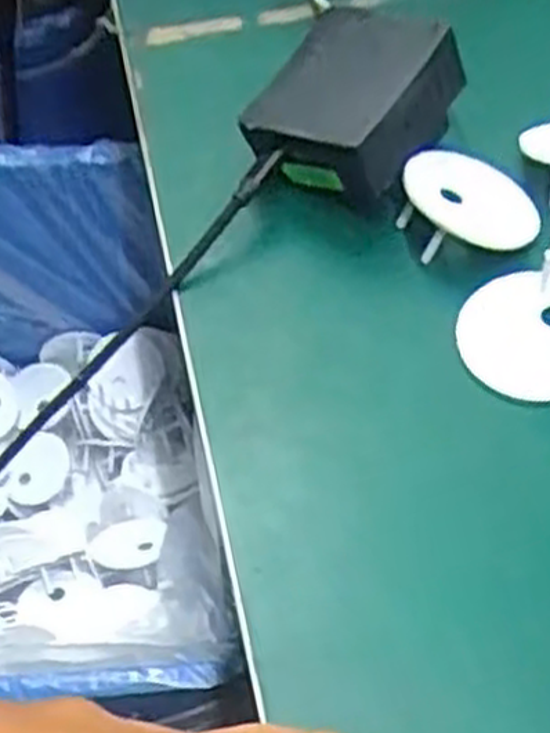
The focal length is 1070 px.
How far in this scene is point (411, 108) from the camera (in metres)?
0.47

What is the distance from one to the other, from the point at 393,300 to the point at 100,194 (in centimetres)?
34.4

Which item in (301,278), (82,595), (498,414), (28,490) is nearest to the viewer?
(498,414)

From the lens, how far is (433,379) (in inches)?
17.20

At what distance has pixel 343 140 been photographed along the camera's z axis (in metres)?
0.46

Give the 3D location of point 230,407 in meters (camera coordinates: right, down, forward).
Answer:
(-0.018, 0.017, 0.432)

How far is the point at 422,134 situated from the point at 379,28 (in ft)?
0.17

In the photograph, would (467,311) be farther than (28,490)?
No

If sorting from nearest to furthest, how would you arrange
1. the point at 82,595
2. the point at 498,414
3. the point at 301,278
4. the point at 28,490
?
1. the point at 498,414
2. the point at 301,278
3. the point at 82,595
4. the point at 28,490

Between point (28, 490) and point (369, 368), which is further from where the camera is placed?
point (28, 490)

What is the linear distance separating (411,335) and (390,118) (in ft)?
0.29

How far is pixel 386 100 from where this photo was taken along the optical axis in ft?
1.50

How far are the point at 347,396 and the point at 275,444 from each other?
39 millimetres

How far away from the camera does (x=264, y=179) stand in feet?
1.59

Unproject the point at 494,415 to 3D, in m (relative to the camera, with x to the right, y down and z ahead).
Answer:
(0.087, 0.020, 0.428)

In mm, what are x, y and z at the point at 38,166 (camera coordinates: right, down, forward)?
(-159, -131, 734)

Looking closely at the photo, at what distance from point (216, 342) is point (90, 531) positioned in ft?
1.21

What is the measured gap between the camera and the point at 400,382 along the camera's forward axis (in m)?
0.44

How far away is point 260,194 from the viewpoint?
491 millimetres

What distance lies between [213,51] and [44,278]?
0.28m

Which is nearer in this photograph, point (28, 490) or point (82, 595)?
point (82, 595)

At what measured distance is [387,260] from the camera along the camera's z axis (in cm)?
47.9

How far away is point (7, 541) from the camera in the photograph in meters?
0.79
